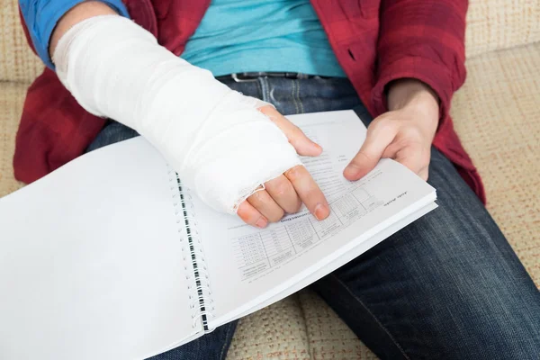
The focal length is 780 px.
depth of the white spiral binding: 787 millimetres
